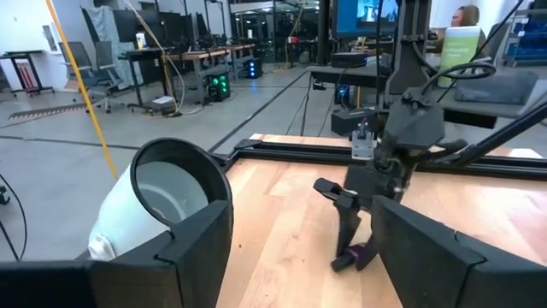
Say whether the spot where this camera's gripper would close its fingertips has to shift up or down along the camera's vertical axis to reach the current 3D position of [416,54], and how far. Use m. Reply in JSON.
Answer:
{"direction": "up", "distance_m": 0.165}

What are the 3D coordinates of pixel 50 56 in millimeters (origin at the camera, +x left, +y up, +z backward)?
(4053, 1813, -4937)

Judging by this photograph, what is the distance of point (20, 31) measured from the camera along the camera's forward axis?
4.687 m

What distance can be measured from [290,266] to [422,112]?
25.7 cm

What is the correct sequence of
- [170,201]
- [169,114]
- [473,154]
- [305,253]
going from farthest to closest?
[169,114] > [473,154] > [305,253] > [170,201]

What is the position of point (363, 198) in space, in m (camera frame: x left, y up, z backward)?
(-0.114, -0.054, -0.357)

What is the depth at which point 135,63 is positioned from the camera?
4317 millimetres

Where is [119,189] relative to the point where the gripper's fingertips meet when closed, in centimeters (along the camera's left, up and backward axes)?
(15.7, -1.2, -14.8)

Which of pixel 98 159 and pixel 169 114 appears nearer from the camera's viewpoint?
pixel 98 159

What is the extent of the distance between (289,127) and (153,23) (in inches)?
103.14

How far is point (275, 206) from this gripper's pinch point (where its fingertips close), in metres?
0.404

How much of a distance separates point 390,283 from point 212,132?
3111 millimetres

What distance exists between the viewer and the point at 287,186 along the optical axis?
0.569m

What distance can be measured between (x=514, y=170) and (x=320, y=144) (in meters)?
0.419

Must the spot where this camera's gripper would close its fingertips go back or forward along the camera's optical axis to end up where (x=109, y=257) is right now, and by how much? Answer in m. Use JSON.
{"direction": "forward", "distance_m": 0.161}

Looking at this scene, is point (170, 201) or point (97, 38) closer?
point (170, 201)

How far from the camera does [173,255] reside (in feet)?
0.199

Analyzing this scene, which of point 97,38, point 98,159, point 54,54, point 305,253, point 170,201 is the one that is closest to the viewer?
point 170,201

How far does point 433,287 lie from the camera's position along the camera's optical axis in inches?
2.75

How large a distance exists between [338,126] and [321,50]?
1932 millimetres

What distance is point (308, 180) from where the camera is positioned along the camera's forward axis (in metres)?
0.588

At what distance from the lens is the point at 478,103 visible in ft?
2.739

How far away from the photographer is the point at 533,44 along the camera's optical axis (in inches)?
165.11

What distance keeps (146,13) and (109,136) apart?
76.30 inches

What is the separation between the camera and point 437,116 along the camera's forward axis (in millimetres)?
307

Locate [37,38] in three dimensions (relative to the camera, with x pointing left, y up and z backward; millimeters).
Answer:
(4161, 2068, -4784)

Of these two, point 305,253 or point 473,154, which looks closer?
point 305,253
